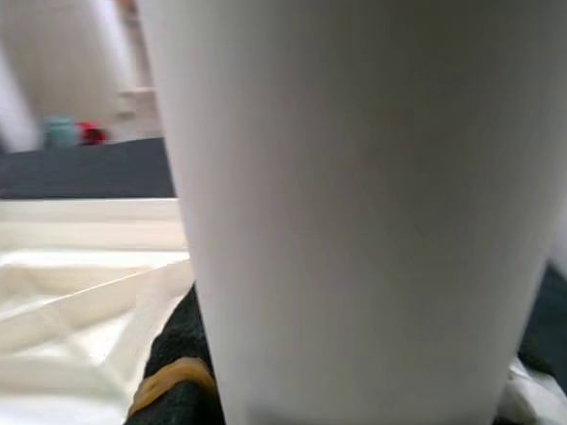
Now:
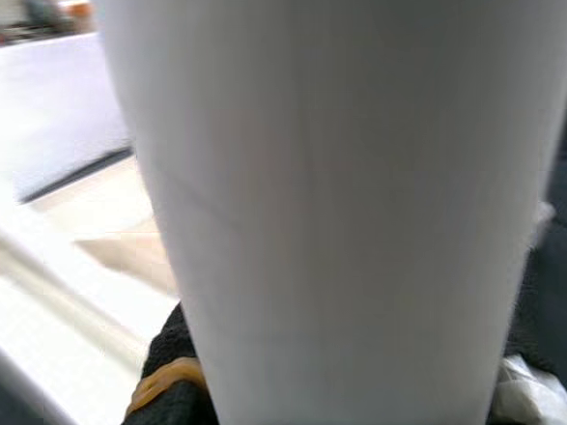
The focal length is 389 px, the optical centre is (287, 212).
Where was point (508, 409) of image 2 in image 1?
on the gripper
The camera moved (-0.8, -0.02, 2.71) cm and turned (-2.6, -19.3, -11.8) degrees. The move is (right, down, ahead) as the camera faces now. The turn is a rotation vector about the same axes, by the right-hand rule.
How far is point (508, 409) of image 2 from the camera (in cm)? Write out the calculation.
In image 1: it moves with the camera, so can't triangulate
Depth by eye ≈ 6.3 cm
